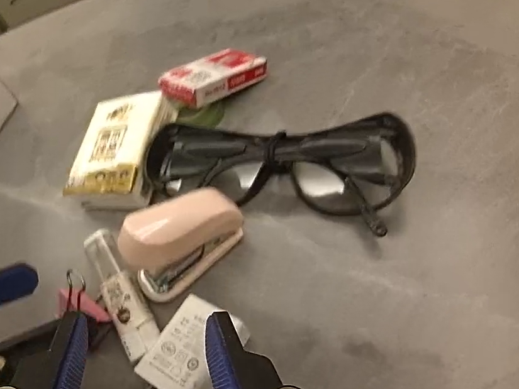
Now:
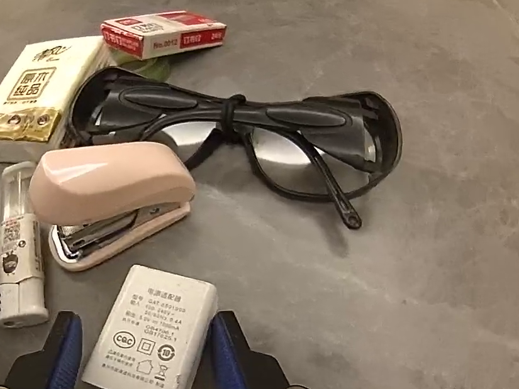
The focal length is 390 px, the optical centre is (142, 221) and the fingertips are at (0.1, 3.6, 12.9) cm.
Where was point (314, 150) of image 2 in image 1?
[343, 173]
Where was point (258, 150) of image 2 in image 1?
[300, 178]
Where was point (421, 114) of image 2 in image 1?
[445, 118]
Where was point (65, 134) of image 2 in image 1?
[143, 184]
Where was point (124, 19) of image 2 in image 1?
[177, 69]
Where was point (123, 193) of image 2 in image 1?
[191, 235]
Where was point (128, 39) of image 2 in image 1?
[183, 92]
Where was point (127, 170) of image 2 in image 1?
[191, 217]
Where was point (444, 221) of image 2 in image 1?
[464, 219]
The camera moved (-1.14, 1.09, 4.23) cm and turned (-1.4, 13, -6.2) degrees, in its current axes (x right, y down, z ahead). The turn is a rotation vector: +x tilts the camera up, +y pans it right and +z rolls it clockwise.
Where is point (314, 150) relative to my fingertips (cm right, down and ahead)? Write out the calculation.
Match in image 1: (343, 173)
Lens distortion: too large to triangulate
Estimated depth ≈ 15.0 cm
Right of the camera ≈ 7.2 cm
Down from the camera ≈ -3.0 cm
Offset = (right, down, depth) - fingertips = (7.2, -3.0, 15.0) - (0.1, 3.6, 12.9) = (7.1, -6.6, 2.1) cm
Between the fingers? no
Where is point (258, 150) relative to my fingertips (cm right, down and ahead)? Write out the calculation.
Match in image 1: (300, 178)
Lens distortion: too large to triangulate
Estimated depth ≈ 16.5 cm
Right of the camera ≈ 5.2 cm
Down from the camera ≈ -3.1 cm
Offset = (right, down, depth) - fingertips = (5.2, -3.1, 16.5) - (0.1, 3.6, 12.9) = (5.1, -6.7, 3.6) cm
Between the fingers? no
